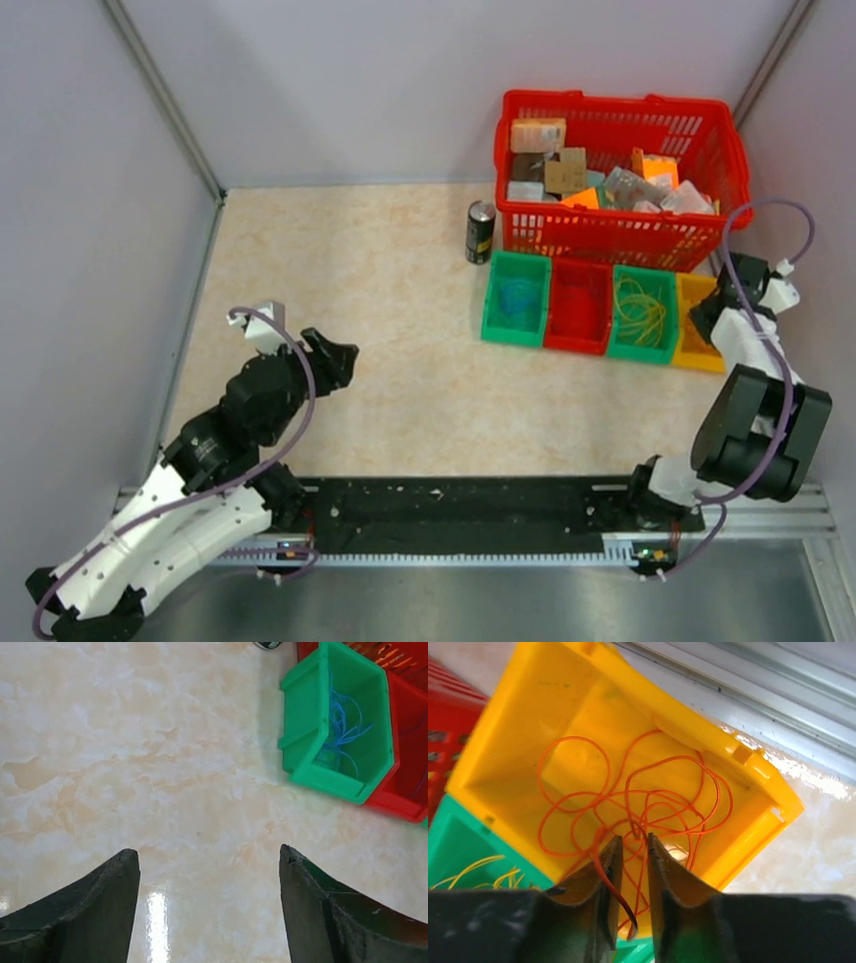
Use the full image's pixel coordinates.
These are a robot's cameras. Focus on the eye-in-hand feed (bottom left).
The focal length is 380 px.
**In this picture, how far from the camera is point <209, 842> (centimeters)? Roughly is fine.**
about 40 centimeters

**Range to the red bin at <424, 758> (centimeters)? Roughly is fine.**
about 56 centimeters

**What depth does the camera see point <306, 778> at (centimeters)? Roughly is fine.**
about 45 centimeters

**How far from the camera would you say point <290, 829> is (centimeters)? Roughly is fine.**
about 46 centimeters

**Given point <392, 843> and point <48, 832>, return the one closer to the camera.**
point <48, 832>

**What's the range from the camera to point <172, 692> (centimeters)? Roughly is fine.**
about 43 centimeters

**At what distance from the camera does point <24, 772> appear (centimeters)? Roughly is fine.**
about 33 centimeters

